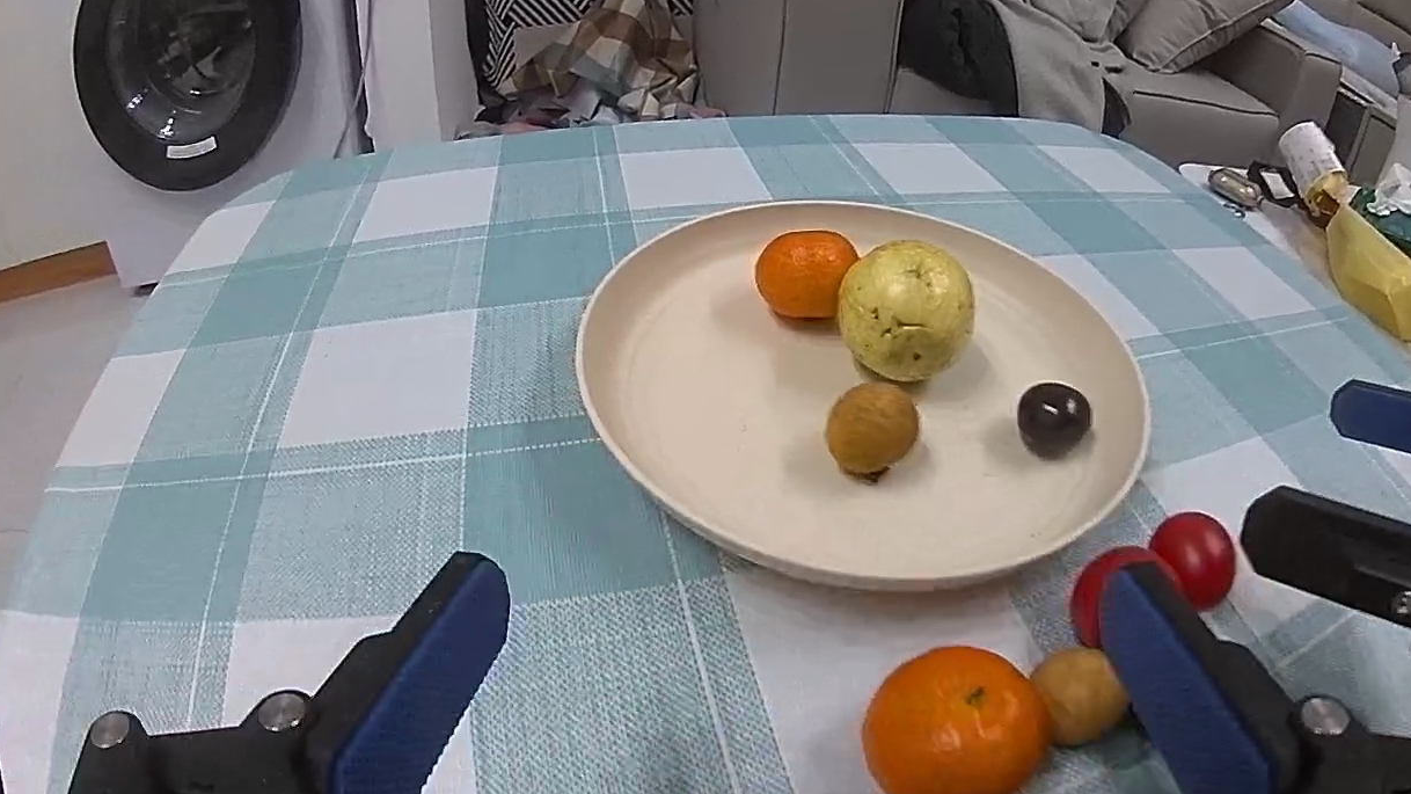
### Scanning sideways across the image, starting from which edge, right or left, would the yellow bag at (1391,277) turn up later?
Left

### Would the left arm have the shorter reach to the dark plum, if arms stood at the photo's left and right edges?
No

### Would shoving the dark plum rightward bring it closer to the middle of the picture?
No

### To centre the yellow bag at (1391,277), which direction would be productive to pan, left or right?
Right

